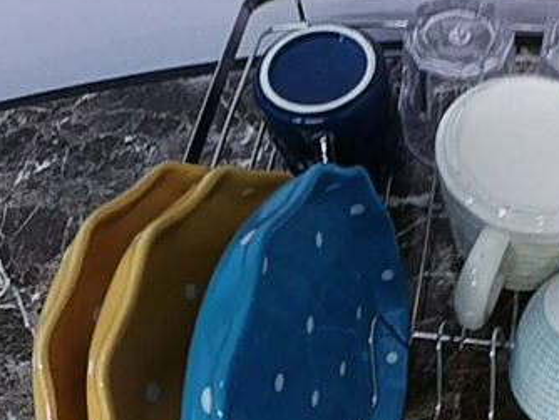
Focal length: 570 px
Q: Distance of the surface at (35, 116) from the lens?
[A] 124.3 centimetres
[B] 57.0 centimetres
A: B
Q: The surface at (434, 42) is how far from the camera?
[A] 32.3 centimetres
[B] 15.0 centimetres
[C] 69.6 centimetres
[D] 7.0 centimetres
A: A
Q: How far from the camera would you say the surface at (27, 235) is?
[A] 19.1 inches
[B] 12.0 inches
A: A
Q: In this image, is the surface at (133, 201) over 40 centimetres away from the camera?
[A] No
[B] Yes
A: A
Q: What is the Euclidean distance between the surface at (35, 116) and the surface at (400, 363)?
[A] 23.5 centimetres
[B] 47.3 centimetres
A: B
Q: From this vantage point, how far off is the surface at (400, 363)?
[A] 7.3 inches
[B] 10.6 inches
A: B
